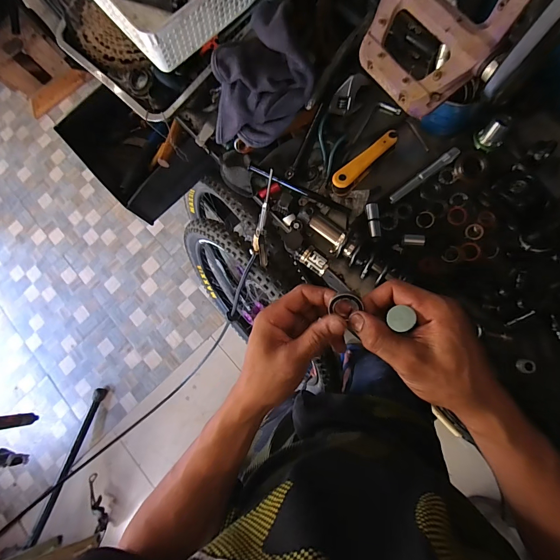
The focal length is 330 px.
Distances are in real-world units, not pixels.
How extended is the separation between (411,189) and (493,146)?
13.5 centimetres

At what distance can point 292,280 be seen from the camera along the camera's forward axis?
790mm

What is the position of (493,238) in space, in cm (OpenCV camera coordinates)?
(33.3, -6.5, 50.8)

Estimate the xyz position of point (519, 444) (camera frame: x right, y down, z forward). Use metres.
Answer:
(0.188, 0.130, 0.256)

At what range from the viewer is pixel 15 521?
144.9 centimetres

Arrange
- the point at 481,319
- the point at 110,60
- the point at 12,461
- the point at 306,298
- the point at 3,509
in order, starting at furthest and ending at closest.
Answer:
the point at 3,509 > the point at 12,461 > the point at 110,60 > the point at 481,319 > the point at 306,298

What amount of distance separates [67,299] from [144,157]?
1074mm

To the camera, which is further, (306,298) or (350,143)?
(350,143)

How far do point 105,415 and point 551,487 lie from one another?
1.593m

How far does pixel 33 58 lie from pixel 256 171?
1.631 metres

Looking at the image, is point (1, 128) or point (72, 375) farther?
point (1, 128)

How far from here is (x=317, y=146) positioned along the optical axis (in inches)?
21.17

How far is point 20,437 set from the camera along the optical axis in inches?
57.19

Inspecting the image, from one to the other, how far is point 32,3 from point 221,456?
2162 mm

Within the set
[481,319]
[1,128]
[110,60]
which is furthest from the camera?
[1,128]

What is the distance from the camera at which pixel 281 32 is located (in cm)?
44.4

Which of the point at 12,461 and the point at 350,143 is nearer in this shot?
the point at 350,143

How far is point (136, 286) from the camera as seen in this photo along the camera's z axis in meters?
1.513

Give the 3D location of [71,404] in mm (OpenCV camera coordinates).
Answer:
(-937, 558, 1462)

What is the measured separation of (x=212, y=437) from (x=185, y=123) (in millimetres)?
541

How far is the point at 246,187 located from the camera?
54.9cm

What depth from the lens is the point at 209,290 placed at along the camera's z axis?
1306 millimetres

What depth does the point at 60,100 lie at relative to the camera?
1639 mm
